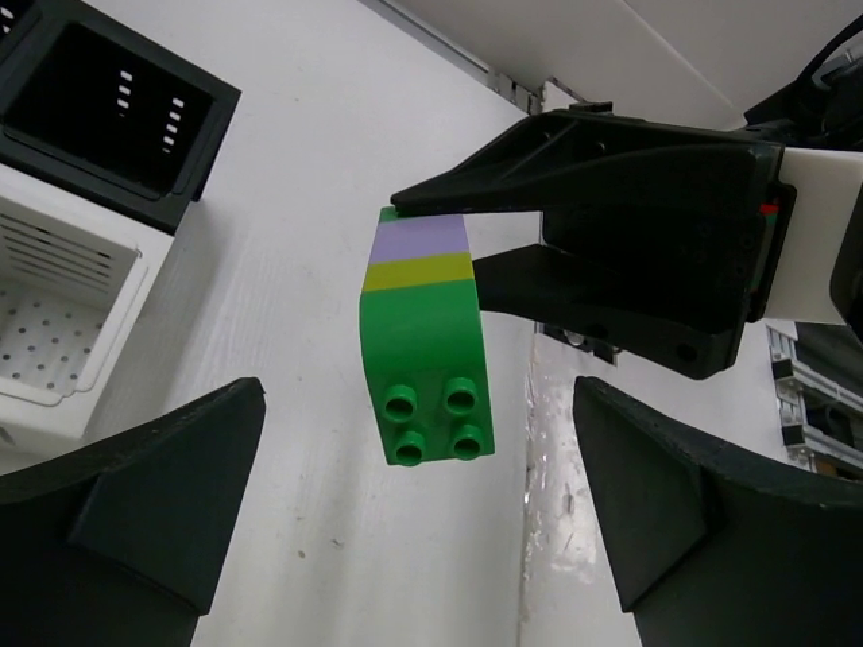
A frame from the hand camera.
<question>Which way must the green plastic brick seen at (421, 333) move to reach the white bin seen at (78, 263), left or right?</question>
<answer>left</answer>
<question>is the green plastic brick seen at (421, 333) narrow enough for a gripper opening of 1.8 cm? Answer yes or no.</question>
<answer>No.</answer>
<question>What depth direction, closer to the camera or farther from it, takes the white bin seen at (78, 263) to the green plastic brick seen at (421, 333)?</question>
<answer>closer</answer>
